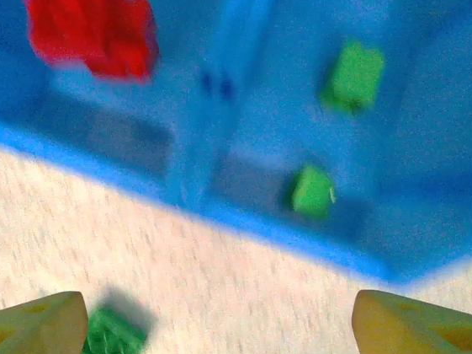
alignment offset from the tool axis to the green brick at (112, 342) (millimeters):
76 to the left, 135 down
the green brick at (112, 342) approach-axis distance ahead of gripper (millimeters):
94
